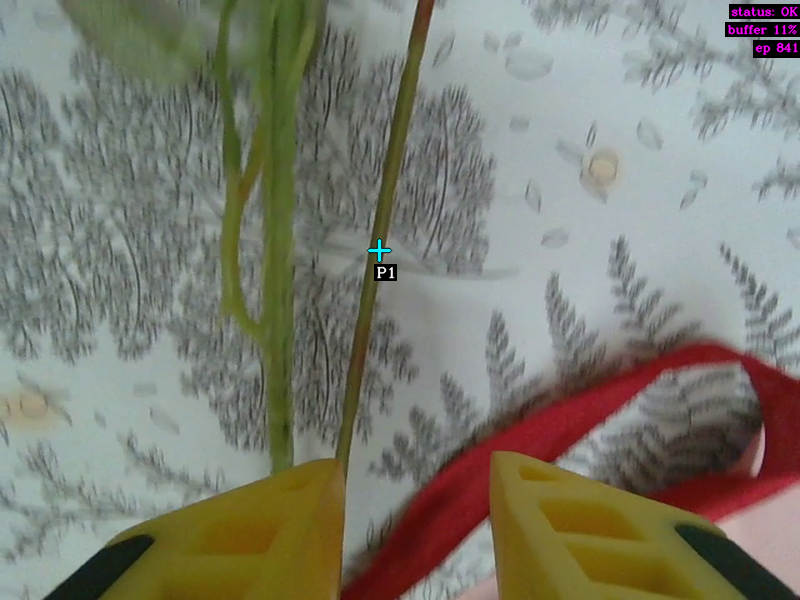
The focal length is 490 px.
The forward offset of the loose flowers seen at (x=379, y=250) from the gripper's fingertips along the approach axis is five centimetres.
